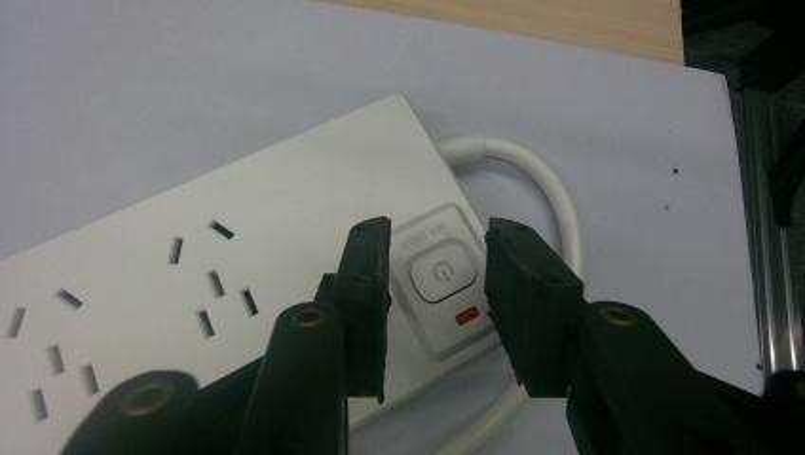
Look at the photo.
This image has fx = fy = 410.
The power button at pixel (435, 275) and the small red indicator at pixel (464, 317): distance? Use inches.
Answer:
0.5 in
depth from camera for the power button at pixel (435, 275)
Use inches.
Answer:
4.5 in
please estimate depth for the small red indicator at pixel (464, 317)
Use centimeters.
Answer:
11.2 cm
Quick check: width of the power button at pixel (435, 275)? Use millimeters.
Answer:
13 mm
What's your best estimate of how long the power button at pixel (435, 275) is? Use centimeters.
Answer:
1.8 cm
